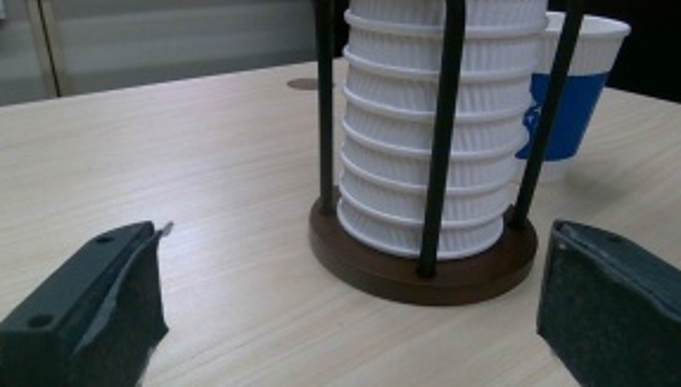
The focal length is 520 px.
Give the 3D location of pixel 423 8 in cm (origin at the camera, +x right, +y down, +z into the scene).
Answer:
(2.8, -6.3, 18.0)

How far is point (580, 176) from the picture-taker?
1.114 ft

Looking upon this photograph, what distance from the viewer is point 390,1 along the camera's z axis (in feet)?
0.610

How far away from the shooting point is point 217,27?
1.687 meters

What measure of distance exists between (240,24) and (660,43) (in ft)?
4.429

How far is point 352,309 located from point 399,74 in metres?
0.093

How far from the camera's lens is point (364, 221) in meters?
0.226

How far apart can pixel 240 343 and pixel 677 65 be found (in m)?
0.673

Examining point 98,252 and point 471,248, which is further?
point 471,248

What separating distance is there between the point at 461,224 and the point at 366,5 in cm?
9.3

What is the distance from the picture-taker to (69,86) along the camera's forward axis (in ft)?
4.802

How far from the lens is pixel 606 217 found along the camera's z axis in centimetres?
29.0

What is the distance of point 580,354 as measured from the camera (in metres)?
0.087

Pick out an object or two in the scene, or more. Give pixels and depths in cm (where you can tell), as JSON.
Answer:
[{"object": "holder", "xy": [425, 271], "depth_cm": 21.0}, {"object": "single blue-banded cup", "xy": [573, 86]}]

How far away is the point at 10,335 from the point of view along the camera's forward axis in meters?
0.061

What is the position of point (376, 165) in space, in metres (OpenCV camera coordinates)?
(0.014, -0.011, 0.212)

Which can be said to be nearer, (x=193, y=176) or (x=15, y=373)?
(x=15, y=373)
